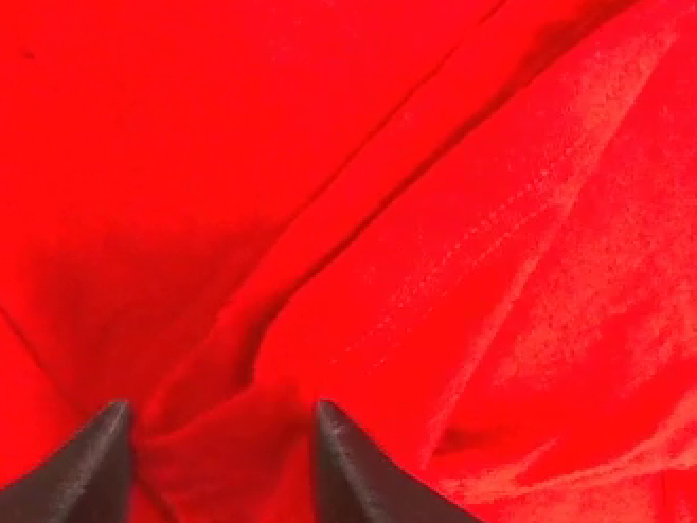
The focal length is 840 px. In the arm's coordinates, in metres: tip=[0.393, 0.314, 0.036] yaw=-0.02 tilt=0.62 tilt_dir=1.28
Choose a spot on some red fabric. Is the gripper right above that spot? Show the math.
Red fabric: pixel (469, 119)
Where the gripper would land: (219, 417)
Offset right in the picture ~ 0.046 m
Offset up in the picture ~ 0.052 m
Picture right, in the arm's axes = (cos(yaw), sin(yaw)) = (cos(-0.02), sin(-0.02)) = (1.000, -0.020)
Picture up, in the arm's axes = (-sin(yaw), cos(yaw)) = (0.020, 1.000)
Move = offset right * picture right + offset up * picture up = 0.046 * (1.000, -0.020) + 0.052 * (0.020, 1.000) = (0.047, 0.051) m
Target = tip + move = (0.393, 0.314) + (0.047, 0.051) = (0.440, 0.365) m
Distance to move = sqrt(0.047**2 + 0.051**2) = 0.069 m
Lined up (within 0.02 m)? 0.069 >= 0.02, so no
